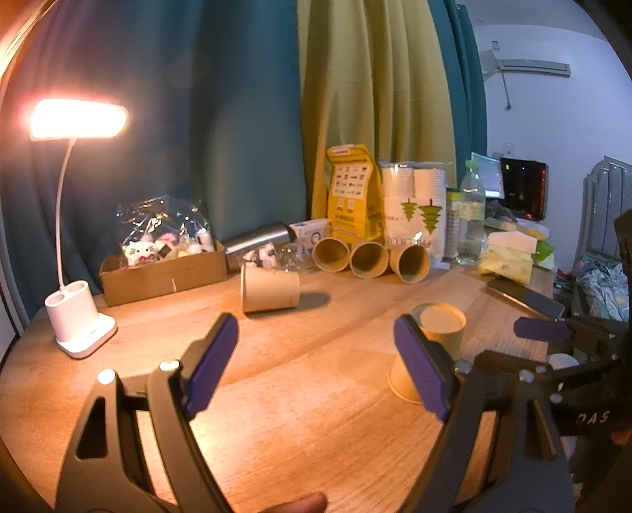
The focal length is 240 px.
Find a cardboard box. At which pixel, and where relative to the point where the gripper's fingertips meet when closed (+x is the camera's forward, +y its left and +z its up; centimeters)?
(162, 272), offset (24.4, 26.9, 0.6)

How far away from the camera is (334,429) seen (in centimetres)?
16.2

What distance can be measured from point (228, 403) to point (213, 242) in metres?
0.379

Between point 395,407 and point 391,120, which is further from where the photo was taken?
point 391,120

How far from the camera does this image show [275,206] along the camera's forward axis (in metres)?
0.569

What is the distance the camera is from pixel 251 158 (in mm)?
489

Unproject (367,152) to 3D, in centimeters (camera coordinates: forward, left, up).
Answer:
(47.6, -11.6, 22.4)

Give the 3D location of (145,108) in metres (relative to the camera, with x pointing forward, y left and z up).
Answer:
(0.337, 0.341, 0.303)

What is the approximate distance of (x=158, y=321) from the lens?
304 millimetres

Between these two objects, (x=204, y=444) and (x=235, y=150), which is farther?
(x=235, y=150)

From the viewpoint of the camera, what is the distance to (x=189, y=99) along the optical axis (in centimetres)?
40.7

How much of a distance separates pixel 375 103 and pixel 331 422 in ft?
2.652

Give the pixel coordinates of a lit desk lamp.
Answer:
(79, 316)

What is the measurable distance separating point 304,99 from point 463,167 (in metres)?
0.956

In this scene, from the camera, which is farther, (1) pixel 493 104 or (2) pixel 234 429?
(1) pixel 493 104

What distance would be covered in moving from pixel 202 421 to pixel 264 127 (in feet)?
1.766

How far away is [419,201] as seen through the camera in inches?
17.99

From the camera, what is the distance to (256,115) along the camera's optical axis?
1.506 feet

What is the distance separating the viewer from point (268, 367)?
0.236 metres
